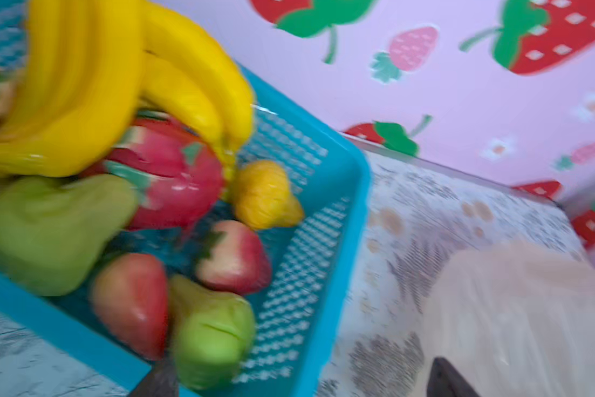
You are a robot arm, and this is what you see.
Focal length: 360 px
in the picture, is the dragon fruit at (163,159) down or up relative to the plastic bag at (562,341)?
Options: up | down
up

Which horizontal direction in the frame should the gripper slide to line up with the plastic bag at (562,341)?
Options: right | left
right

left or right: which way must the green pear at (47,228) be moved to line up with the gripper?
Options: left | right
right

The green pear is where the dragon fruit at (163,159) has to end up. Which way does it move, left or right?
Options: right | left
left

